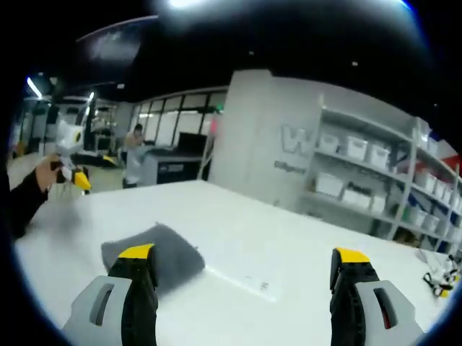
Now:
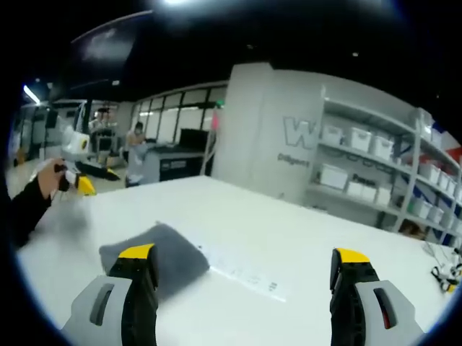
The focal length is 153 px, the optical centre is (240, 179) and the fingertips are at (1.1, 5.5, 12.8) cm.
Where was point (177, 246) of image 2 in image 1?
[176, 246]
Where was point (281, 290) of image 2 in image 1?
[274, 291]
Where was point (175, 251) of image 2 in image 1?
[174, 251]
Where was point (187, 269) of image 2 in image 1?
[184, 269]
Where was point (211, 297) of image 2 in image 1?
[207, 295]
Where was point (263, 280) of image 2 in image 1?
[257, 281]
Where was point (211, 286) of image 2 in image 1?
[206, 285]
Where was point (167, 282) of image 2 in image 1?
[165, 280]
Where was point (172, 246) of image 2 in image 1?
[171, 246]
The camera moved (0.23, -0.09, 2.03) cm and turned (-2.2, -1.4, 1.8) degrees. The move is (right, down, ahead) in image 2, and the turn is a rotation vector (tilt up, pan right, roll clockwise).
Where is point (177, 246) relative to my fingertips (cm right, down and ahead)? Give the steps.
Same point in image 1: (176, 246)
Lens distortion: too large to triangulate
Depth by eye ~ 28.1 cm
Right of the camera ~ -13.3 cm
Down from the camera ~ 14.3 cm
From the fingertips = (right, down, depth) - fingertips = (-13.3, 14.3, 28.1) - (1.1, 5.5, 12.8) = (-14.4, 8.8, 15.3) cm
If I closed now, would that point be between the fingertips? no
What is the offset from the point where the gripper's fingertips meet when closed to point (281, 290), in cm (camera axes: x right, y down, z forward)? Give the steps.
Same point in image 1: (274, 291)
Lens distortion: too large to triangulate
Depth by eye ~ 25.8 cm
Right of the camera ~ 8.8 cm
Down from the camera ~ 24.3 cm
From the fingertips = (right, down, depth) - fingertips = (8.8, 24.3, 25.8) - (1.1, 5.5, 12.8) = (7.7, 18.8, 13.0) cm
If I closed now, would that point be between the fingertips? no
